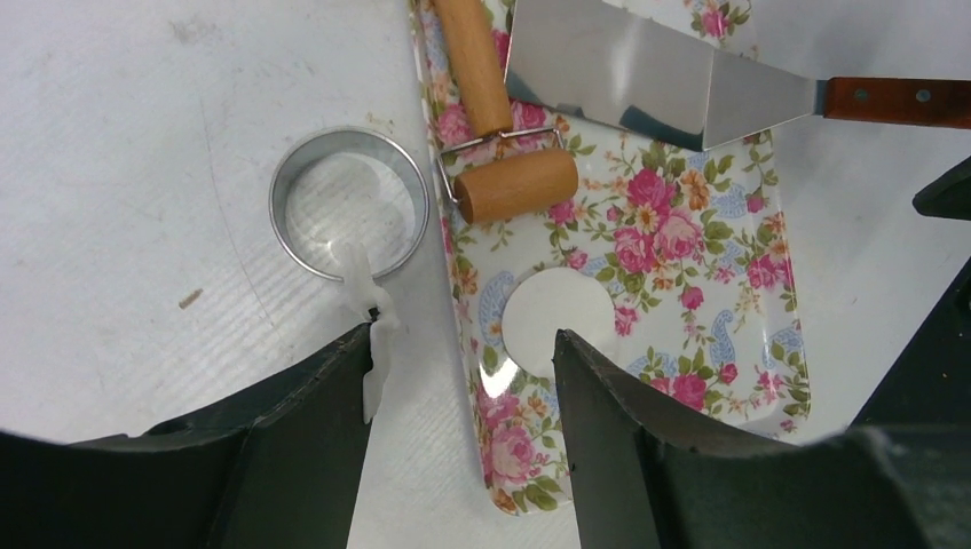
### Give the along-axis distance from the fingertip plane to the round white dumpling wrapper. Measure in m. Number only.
0.084

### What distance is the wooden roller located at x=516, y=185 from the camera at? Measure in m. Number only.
0.245

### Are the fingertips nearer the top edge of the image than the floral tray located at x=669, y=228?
no

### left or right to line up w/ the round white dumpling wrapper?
right

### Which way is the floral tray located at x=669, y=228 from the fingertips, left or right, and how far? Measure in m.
right 0.116

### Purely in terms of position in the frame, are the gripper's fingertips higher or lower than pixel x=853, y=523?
higher

